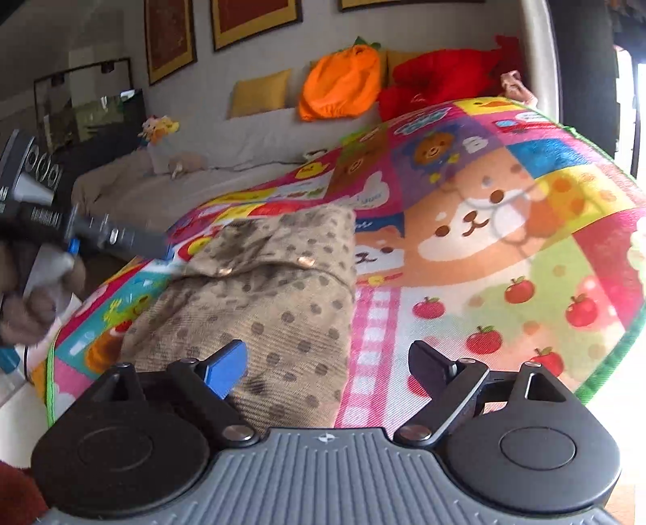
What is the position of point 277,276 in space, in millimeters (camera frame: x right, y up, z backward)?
(-42, -2, -256)

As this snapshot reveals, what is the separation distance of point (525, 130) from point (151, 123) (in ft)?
7.699

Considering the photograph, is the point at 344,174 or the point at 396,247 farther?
the point at 344,174

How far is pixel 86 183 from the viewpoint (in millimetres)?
1535

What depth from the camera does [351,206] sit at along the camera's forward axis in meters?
0.544

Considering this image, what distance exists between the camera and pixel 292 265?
26.2 centimetres

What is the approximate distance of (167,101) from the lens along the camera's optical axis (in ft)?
5.905

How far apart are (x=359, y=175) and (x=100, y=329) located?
22.10 inches

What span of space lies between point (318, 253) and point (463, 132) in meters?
0.361

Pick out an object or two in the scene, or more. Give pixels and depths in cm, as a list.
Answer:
- orange cushion (341, 87): 107.0 cm
- red cushion (440, 81): 75.3 cm
- mat (485, 250): 30.0 cm
- yellow cushion (259, 93): 137.7 cm

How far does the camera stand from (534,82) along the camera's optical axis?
1.799 feet

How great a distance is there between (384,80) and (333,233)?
42.46 inches

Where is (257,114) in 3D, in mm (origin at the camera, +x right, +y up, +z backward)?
(-348, 805, -1340)

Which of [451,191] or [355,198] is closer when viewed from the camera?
[451,191]

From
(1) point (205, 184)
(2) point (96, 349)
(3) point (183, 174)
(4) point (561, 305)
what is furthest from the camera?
(3) point (183, 174)

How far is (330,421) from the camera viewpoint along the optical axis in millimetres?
169

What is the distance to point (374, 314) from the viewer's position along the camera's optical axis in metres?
0.275

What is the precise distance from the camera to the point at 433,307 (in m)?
0.270
